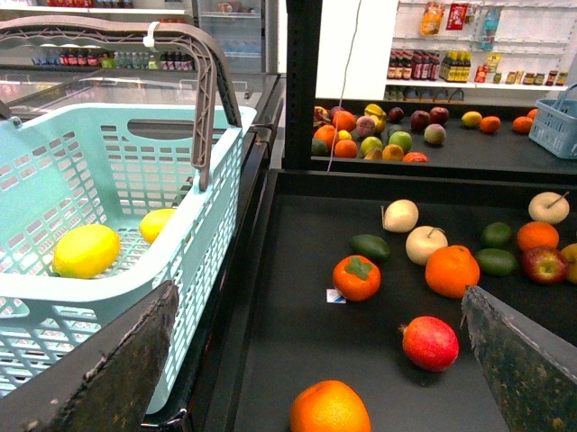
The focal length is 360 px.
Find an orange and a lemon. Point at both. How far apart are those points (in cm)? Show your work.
Orange: at (329, 407), depth: about 43.1 cm
Lemon: at (88, 247), depth: about 44.9 cm
Offset in the image plane: about 35.6 cm
Depth offset = 44.9 - 43.1 = 1.8 cm
Straight-line distance = sqrt(offset in the image plane^2 + depth offset^2) = sqrt(35.6^2 + 1.8^2) = 35.6 cm
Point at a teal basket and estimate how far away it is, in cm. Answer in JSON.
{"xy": [75, 168], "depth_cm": 50.1}
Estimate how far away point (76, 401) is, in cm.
6.1
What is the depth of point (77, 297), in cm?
18.7
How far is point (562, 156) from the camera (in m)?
1.345
